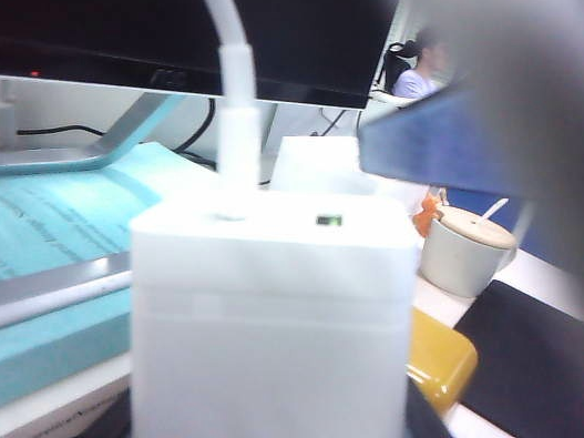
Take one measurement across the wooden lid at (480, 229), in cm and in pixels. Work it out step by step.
True size ≈ 8.9 cm
Edge pixels: (443, 213), (515, 244)
Apparent size = √((515 - 443)² + (244 - 213)²) = 78 px
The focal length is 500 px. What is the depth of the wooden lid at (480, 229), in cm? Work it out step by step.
Distance = focal length · true size / apparent size = 500 · 8.9 / 78 = 57.1 cm
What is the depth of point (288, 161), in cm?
52.2
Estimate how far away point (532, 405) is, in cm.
41.8
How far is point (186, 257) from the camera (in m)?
0.071
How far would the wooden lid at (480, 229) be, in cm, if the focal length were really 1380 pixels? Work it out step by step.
Distance = focal length · true size / apparent size = 1380 · 8.9 / 78 = 157.5 cm
